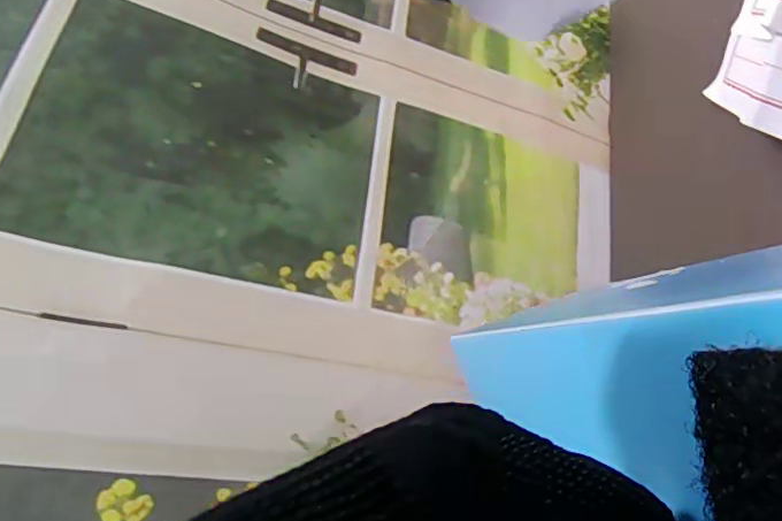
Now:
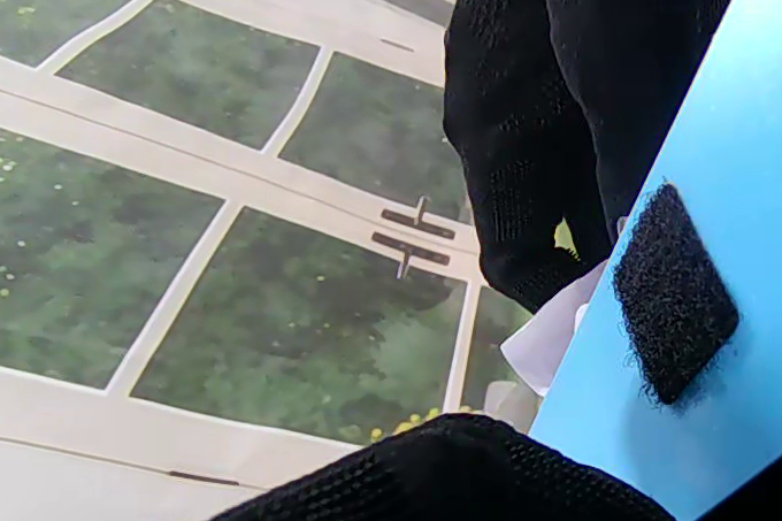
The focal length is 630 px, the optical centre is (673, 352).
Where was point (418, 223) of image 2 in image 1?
[313, 19]
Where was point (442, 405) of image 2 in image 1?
[359, 245]
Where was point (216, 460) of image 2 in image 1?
[97, 301]
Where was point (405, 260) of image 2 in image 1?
[301, 66]
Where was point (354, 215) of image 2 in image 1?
[231, 5]
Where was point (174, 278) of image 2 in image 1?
[6, 78]
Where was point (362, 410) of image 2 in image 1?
[266, 245]
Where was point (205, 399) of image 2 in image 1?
[69, 230]
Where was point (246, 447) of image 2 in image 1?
[131, 287]
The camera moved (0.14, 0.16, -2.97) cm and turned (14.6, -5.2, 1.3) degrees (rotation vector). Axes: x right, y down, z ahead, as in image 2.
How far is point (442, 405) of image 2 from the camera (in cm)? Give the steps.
In image 1: (359, 245)
Lens distortion: small
With the camera's turn undone = (359, 245) rotated by (-14.6, 5.2, -1.3) degrees = (430, 414)
Parallax in x = 430 - 442 = -12 px
Pixels from centre = 430 - 673 = -243 px
Depth = (focal length × move right - pixels from centre × move ahead) / parallax = (630 × 0.14 - (-243) × (-2.97)) / (-12) = (88.2 - 721.71) / (-12) = -633.51 / (-12) = 52.8 cm
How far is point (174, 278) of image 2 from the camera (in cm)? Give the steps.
In image 1: (6, 78)
Lens distortion: too large to triangulate
Depth by eye ≈ 48.1 cm
